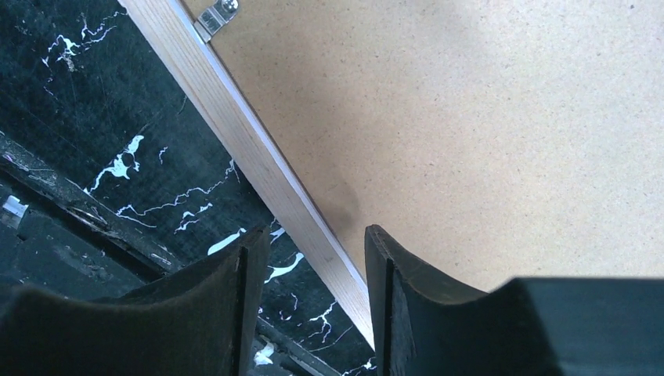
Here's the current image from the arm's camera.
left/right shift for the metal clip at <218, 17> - Left by 3.4 centimetres
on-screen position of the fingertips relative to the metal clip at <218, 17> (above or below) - Below
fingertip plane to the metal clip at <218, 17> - 4.7 centimetres
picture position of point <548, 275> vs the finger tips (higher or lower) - Lower
